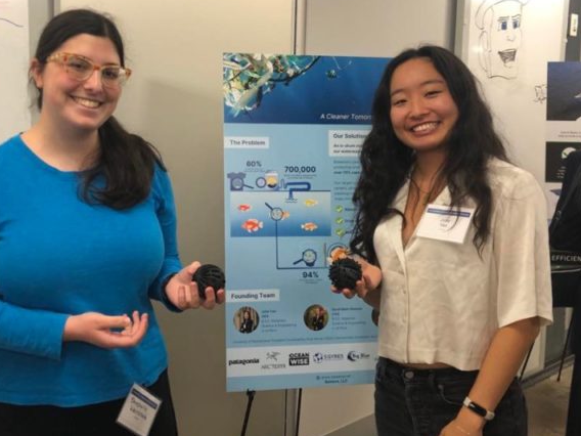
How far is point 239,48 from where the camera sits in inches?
77.0

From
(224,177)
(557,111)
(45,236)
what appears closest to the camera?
(45,236)

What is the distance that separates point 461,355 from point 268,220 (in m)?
0.74

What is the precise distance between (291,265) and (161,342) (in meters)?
0.56

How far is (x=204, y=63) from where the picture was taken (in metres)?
1.89

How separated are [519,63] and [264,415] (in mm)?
2260

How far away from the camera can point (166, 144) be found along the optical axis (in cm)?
187

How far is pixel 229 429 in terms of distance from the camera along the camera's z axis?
2178 mm

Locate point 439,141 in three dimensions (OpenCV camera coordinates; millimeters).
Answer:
(344, -178, 1306)

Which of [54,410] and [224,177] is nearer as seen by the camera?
[54,410]

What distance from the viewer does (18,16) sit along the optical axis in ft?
4.87

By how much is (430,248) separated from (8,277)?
889 millimetres

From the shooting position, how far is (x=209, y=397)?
2101 mm

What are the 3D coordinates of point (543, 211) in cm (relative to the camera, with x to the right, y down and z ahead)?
(54, -2, 121)

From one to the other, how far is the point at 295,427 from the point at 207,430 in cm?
41

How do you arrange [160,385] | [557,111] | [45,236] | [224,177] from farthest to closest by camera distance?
[557,111], [224,177], [160,385], [45,236]

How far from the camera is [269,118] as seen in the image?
174 cm

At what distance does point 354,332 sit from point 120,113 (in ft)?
3.44

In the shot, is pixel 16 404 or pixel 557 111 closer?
pixel 16 404

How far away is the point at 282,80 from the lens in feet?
5.71

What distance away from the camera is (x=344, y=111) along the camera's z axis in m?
1.81

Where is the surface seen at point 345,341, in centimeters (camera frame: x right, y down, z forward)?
(18, 41, 186)
